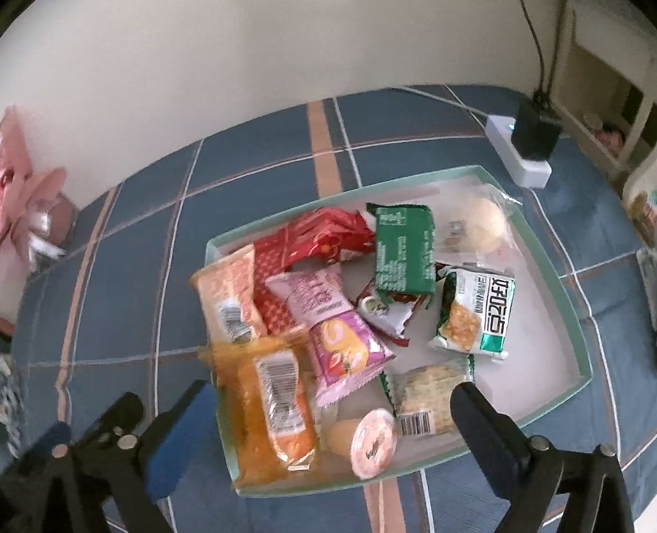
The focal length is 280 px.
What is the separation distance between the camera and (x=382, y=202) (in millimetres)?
284

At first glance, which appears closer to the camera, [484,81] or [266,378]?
[266,378]

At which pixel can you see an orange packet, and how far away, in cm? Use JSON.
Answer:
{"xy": [276, 406], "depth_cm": 14.9}

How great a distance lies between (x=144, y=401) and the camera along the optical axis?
9.19 inches

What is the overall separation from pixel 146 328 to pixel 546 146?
20.35 inches

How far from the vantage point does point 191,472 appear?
0.596 ft

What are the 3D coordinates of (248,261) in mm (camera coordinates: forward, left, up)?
(234, 68, 5)

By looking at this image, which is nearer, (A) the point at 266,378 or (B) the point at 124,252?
(A) the point at 266,378

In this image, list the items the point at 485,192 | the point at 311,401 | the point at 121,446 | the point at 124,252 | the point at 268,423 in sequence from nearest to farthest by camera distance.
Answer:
1. the point at 121,446
2. the point at 268,423
3. the point at 311,401
4. the point at 485,192
5. the point at 124,252

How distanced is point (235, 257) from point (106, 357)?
249mm

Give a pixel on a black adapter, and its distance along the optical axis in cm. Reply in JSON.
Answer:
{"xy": [528, 155], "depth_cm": 25.5}

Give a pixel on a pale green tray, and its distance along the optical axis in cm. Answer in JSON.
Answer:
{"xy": [570, 306], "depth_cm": 17.5}

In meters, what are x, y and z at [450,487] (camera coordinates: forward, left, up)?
(0.151, -0.095, -0.166)

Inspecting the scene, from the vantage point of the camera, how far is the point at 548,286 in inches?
7.91

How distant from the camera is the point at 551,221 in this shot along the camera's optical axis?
0.249 meters

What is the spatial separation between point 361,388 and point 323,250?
11.4cm

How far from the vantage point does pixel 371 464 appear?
150 mm

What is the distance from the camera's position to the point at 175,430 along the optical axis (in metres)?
0.066

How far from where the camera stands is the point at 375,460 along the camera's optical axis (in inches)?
6.03

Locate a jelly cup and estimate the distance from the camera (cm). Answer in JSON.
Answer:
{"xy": [372, 441], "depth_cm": 15.7}

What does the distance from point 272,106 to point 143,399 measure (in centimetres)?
48.5
